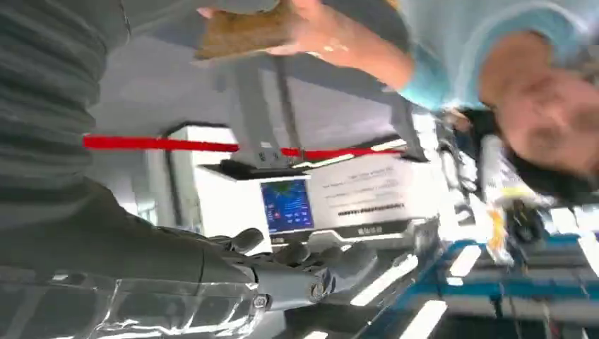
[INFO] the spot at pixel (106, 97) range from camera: 2367 millimeters
